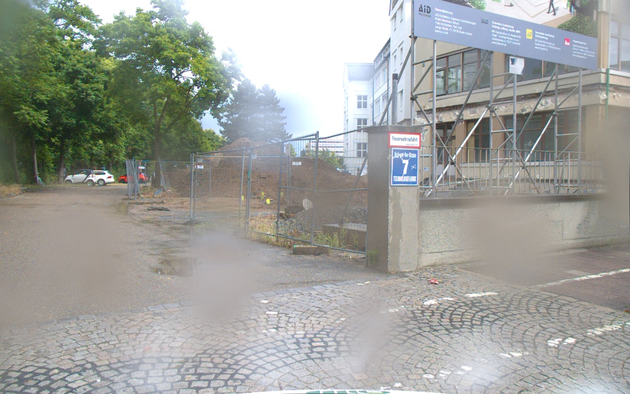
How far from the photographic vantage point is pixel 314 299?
588 centimetres

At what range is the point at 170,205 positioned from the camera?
2288 cm

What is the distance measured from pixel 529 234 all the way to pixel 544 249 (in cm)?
48

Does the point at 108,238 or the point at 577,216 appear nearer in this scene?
the point at 577,216

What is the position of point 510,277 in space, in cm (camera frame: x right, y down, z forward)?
(261, 110, 726)

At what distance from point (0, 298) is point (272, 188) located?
78.9ft

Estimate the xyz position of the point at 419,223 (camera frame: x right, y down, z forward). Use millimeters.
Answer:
(1419, 404, 7556)

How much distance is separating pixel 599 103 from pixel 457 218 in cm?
2141

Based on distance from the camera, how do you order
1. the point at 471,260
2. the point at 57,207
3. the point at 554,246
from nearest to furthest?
the point at 471,260 < the point at 554,246 < the point at 57,207

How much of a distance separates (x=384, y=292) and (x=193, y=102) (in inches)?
1042

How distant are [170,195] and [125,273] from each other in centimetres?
2250

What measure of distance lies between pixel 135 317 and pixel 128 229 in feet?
28.3

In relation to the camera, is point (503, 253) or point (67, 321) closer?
point (67, 321)

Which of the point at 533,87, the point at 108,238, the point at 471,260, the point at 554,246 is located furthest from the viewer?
the point at 533,87

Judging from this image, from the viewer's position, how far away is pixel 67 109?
39.6m

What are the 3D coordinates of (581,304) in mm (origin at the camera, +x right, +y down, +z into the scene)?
(2907, 1171, 5890)

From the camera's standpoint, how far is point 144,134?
7688 cm

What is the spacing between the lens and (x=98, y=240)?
10791mm

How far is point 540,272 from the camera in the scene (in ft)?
24.9

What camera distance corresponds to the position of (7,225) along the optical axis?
13.6 metres

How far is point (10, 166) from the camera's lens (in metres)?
35.2

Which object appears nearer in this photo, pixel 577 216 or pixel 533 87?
pixel 577 216

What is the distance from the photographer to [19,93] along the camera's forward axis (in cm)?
3204
